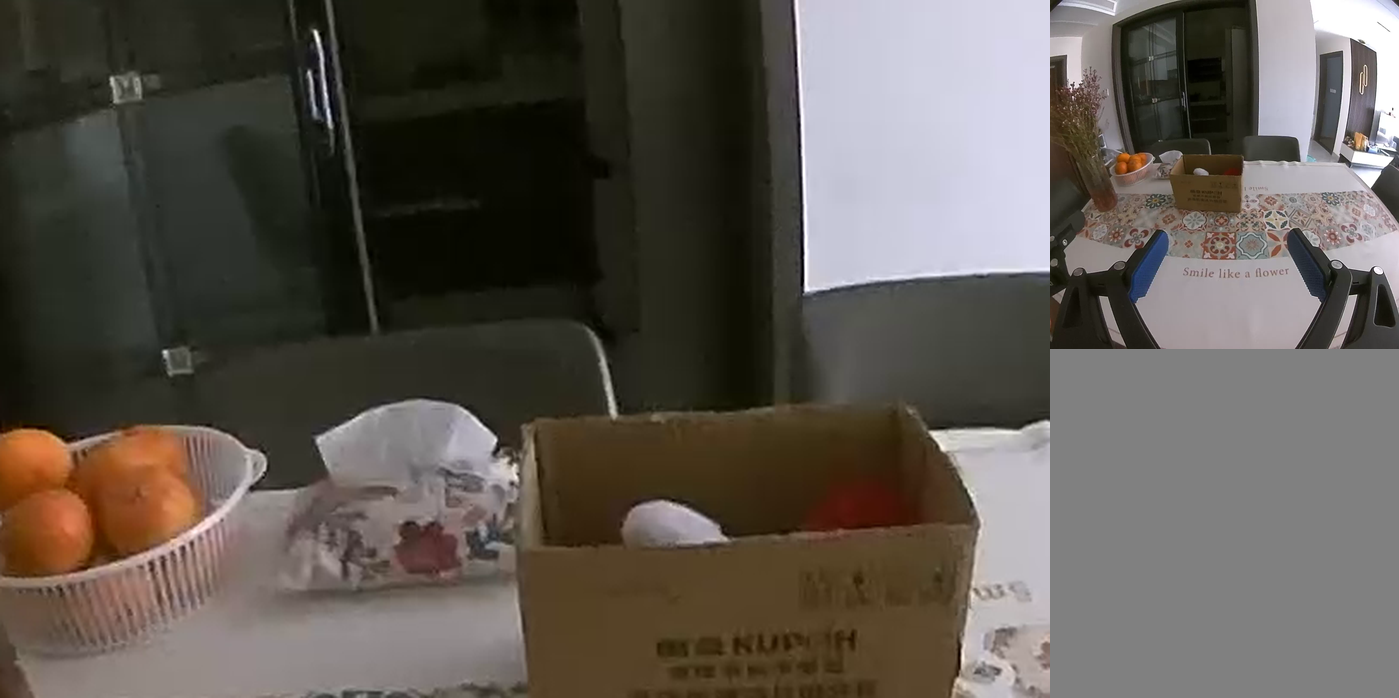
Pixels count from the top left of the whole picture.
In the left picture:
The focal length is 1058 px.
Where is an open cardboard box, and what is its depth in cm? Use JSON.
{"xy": [744, 631], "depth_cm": 52.2}
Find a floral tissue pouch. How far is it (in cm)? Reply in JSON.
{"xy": [401, 510], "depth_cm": 76.1}
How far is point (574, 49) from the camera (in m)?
1.81
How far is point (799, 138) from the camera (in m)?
1.58
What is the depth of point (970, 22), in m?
1.49
